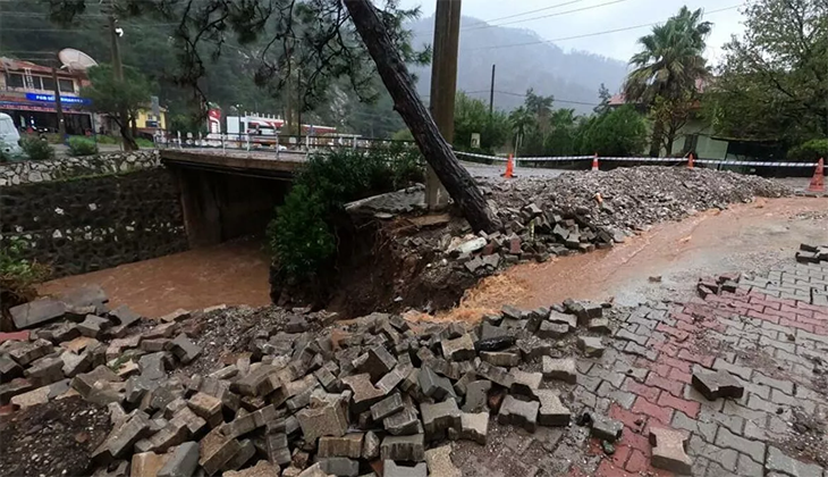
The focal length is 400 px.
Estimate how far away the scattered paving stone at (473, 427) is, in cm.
214.1
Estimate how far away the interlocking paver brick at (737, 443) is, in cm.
207.8
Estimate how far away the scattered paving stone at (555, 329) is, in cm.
307.0
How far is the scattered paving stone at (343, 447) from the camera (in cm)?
200.2
